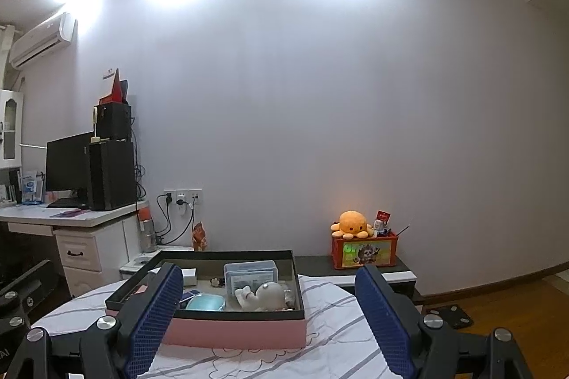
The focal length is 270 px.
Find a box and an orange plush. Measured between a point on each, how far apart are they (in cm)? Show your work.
Box: pixel (350, 254), depth ≈ 128.4 cm
Orange plush: pixel (352, 224), depth ≈ 127.8 cm
Gap across the image ≈ 14.8 cm
Depth gap = 128.4 - 127.8 = 0.6 cm
Total distance = √(gap across the image² + depth gap²) = √(14.8² + 0.6²) = 14.8 cm
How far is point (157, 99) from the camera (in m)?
1.50
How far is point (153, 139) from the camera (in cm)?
152.9
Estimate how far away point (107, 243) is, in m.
1.16
